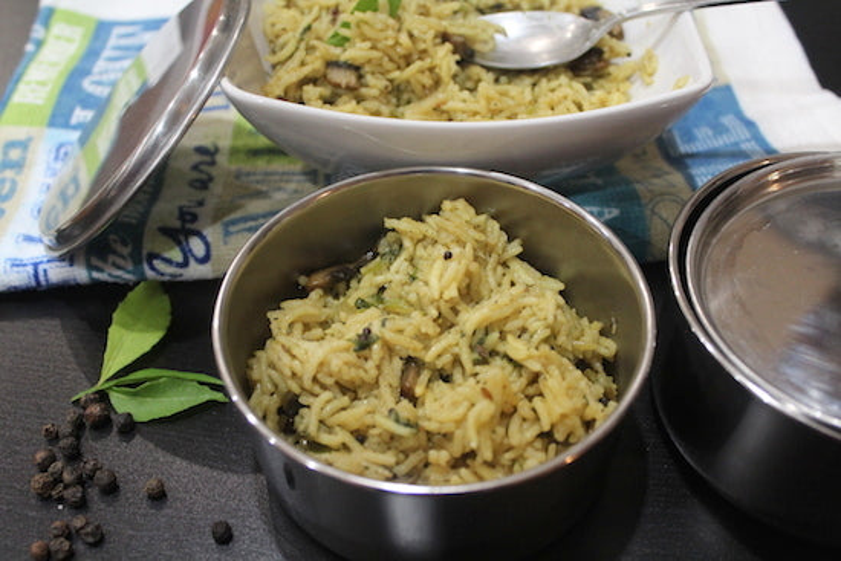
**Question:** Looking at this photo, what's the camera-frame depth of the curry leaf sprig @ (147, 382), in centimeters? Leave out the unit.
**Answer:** 36.4

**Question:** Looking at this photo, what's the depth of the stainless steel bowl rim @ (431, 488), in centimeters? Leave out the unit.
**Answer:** 28.8

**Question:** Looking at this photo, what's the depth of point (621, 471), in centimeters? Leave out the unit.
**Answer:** 34.8

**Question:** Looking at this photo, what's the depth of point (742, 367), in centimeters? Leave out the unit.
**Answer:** 31.0

